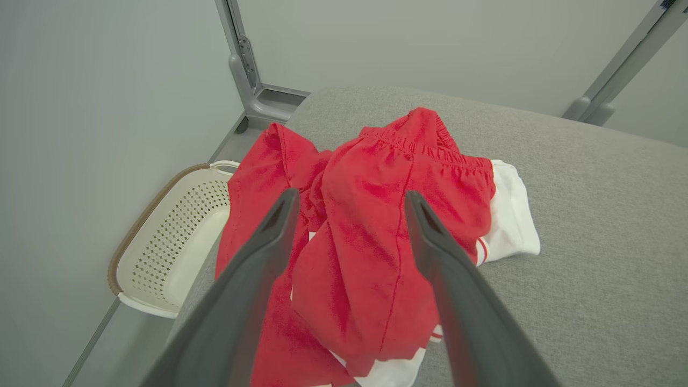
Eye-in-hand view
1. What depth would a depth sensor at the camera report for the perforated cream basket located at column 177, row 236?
55.1 cm
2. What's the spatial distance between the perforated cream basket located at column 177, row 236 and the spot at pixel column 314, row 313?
52.4 cm
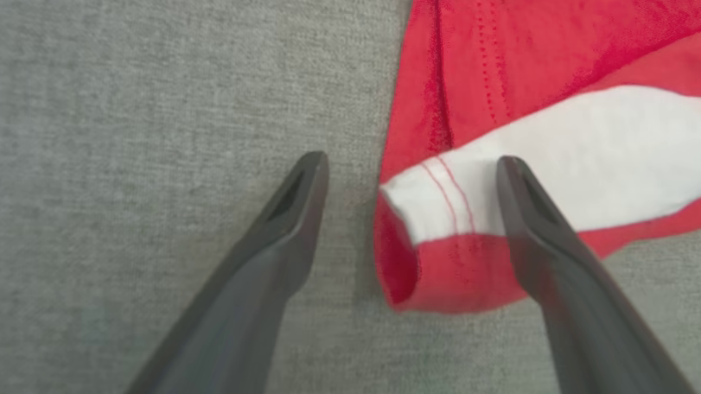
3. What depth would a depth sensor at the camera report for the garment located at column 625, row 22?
12.5 cm
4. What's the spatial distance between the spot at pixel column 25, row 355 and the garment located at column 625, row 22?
18.4 cm
